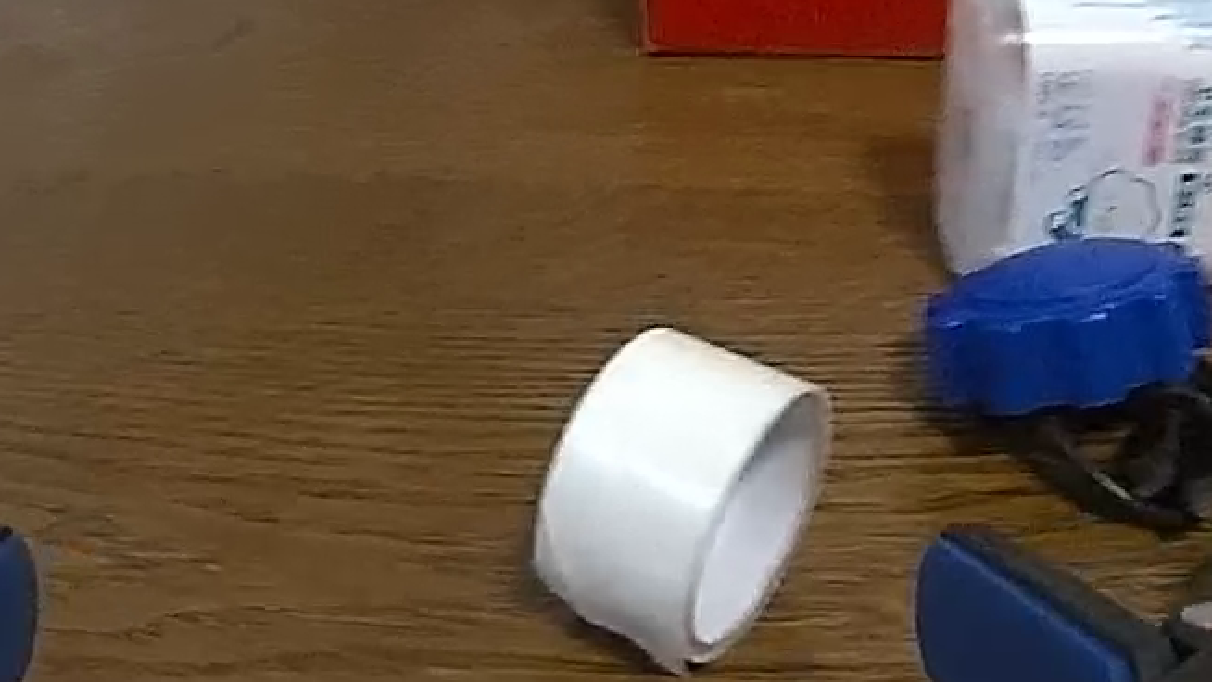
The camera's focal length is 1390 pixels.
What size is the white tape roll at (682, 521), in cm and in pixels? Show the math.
Actual size ≈ 4.4 cm
Edges: (611, 632), (743, 356)
Apparent size = √((743 − 611)² + (632 − 356)²) = 306 px
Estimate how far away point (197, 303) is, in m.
0.30
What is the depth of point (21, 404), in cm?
26.7
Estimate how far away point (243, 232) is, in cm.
32.1
